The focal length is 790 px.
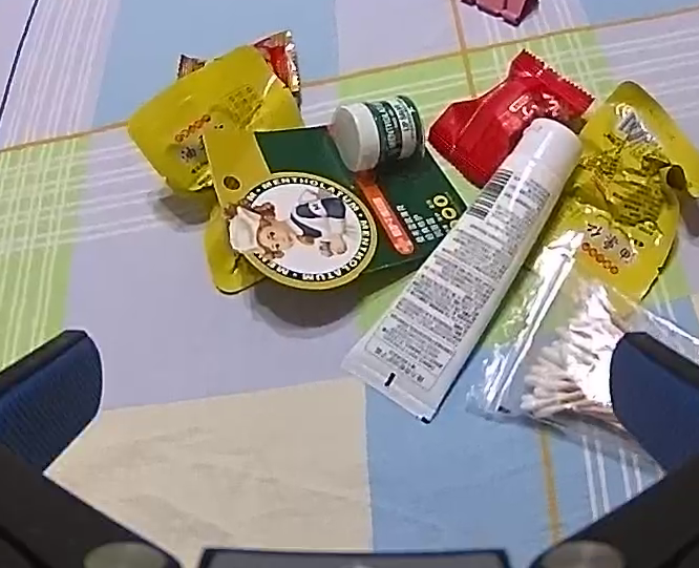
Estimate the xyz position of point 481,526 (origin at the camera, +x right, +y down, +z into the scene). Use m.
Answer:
(0.050, 0.096, 0.294)

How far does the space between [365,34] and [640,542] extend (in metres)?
0.401

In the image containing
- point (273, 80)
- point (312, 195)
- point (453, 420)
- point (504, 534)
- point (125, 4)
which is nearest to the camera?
point (504, 534)

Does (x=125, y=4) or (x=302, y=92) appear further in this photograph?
(x=125, y=4)

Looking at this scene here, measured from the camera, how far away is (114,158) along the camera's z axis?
41.6 cm

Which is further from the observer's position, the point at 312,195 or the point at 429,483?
the point at 312,195

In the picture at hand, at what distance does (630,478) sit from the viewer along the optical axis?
0.956ft

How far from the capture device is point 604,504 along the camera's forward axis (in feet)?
0.948

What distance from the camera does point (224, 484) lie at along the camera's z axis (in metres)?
0.318

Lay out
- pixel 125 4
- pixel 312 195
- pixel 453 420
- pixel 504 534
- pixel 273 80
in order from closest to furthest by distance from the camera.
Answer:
pixel 504 534, pixel 453 420, pixel 312 195, pixel 273 80, pixel 125 4

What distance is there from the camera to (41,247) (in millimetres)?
394

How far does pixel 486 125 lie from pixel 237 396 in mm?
170

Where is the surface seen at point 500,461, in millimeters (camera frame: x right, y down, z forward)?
(60, 72, 306)

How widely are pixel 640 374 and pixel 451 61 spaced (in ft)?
1.049

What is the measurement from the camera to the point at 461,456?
310 mm

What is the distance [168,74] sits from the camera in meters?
0.442

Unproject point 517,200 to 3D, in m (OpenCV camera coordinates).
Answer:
(0.072, -0.035, 0.328)

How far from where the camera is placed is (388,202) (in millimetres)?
364

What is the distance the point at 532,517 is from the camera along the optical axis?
0.292 m

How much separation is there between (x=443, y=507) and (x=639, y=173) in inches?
6.58

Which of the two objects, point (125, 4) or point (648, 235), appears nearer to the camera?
point (648, 235)

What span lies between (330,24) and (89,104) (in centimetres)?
15.2

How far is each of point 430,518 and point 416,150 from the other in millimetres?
171
